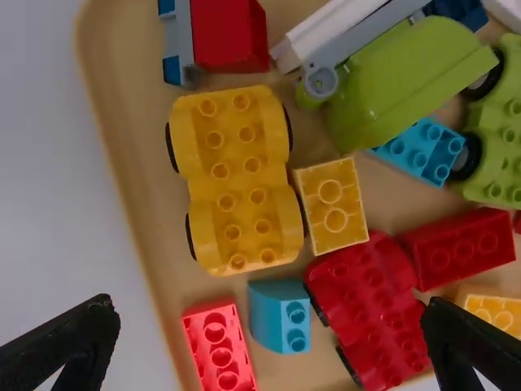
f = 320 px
<question>Along the viewing direction, how far away is the small yellow block, in cm? Roughly is fine.</question>
<answer>17 centimetres</answer>
<question>Does the small yellow block measure wider than 2 centimetres across? (yes/no)</question>
<answer>yes</answer>
<question>Work out how far the tan tray is from the camera's viewpoint. Answer in cm. Roughly is fine.</question>
<answer>19 centimetres</answer>
<question>Give me a length estimate for the small yellow block. Answer in cm. Roughly is fine.</question>
<answer>5 centimetres</answer>
